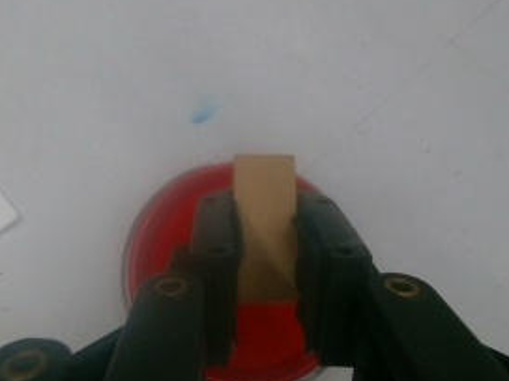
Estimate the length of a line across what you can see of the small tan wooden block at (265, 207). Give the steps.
Actual size ≈ 3.5 cm
Endpoints: (264, 155), (267, 300)
Size in pixels = √((267 - 264)² + (300 - 155)²) = 145 px
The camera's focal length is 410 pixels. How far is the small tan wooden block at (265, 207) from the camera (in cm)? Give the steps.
Depth = focal length × actual size / size in pixels = 410 × 3.5 / 145 = 9.9 cm
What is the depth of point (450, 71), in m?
0.186
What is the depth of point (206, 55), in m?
0.177
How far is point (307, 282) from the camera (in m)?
0.084
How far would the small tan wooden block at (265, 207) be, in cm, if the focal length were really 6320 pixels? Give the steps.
Depth = focal length × actual size / size in pixels = 6320 × 3.5 / 145 = 152.6 cm
